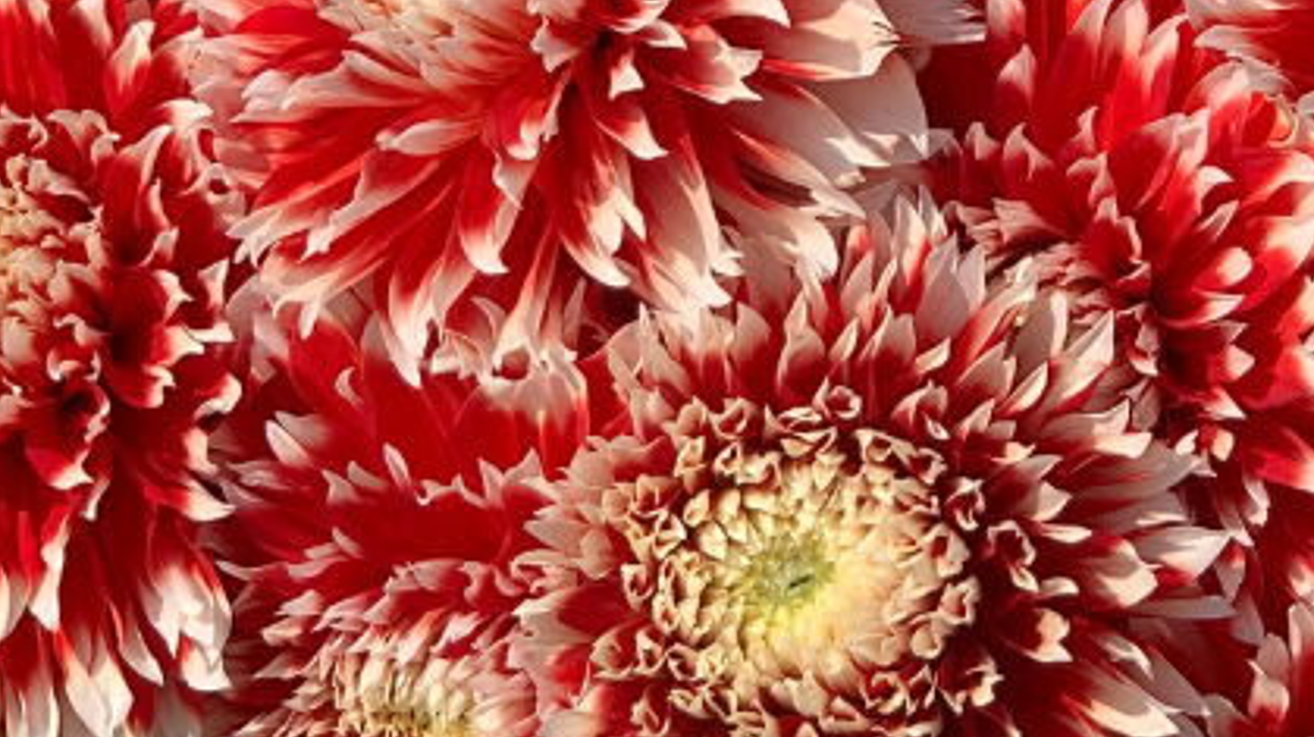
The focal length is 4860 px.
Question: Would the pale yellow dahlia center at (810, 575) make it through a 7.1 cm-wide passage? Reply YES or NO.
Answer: YES

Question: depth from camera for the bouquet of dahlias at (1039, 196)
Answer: About 67.3 cm.

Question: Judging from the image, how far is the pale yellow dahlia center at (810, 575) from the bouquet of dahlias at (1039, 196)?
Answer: The distance is about 6.2 cm.

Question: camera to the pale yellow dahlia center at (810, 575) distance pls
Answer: Maybe 65.6 cm.

